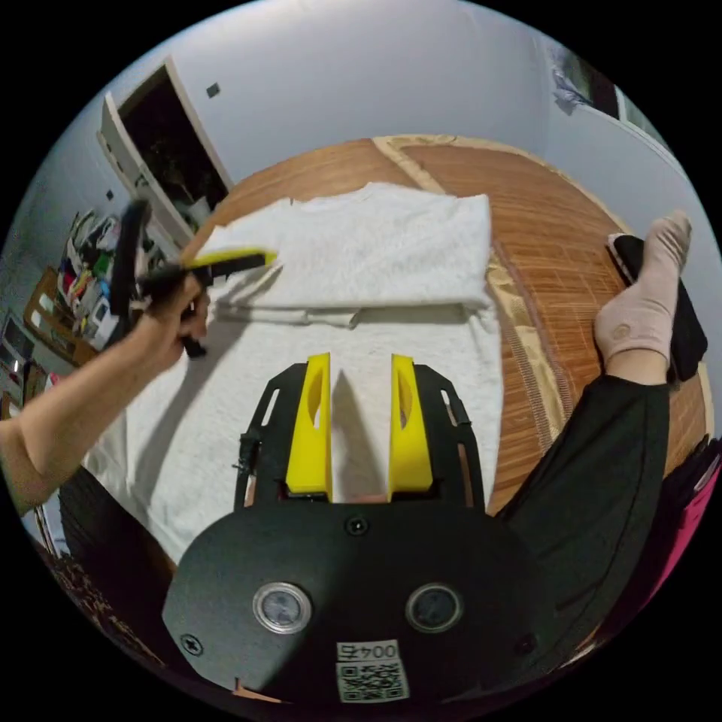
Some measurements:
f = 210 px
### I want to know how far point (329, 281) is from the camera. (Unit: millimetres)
281 millimetres

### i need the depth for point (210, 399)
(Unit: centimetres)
26.4 centimetres

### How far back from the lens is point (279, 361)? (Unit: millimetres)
260 millimetres

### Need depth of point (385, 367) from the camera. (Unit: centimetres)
22.4 centimetres

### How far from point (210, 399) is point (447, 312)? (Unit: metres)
0.348 metres

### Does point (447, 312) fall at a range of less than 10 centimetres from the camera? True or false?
False

